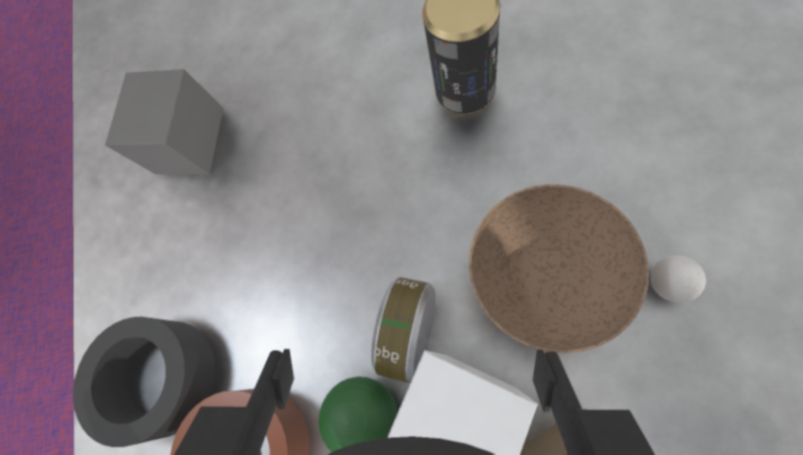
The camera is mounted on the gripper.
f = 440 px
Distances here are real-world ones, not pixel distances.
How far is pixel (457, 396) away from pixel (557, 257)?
21.6 cm
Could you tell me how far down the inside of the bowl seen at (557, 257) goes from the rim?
5.4 cm
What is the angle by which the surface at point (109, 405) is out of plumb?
0°
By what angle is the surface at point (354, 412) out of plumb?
74°
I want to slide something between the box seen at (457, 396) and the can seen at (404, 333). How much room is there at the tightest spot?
1.3 cm
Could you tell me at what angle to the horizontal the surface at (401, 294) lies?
35°
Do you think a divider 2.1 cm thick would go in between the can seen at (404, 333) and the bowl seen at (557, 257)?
yes
